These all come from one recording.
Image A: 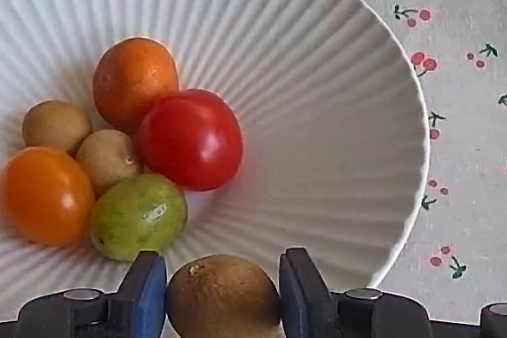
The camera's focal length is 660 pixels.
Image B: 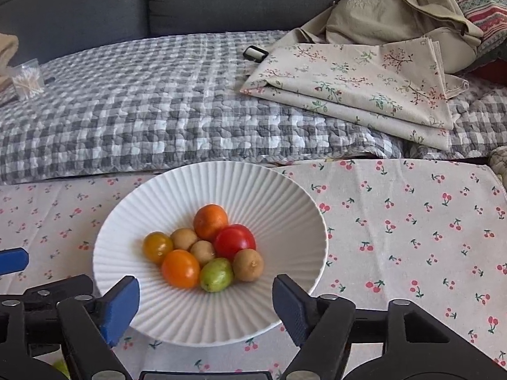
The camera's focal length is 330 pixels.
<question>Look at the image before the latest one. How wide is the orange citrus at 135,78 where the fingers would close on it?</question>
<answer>About 3.7 cm.</answer>
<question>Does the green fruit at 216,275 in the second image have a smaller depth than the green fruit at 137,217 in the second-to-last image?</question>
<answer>No.</answer>
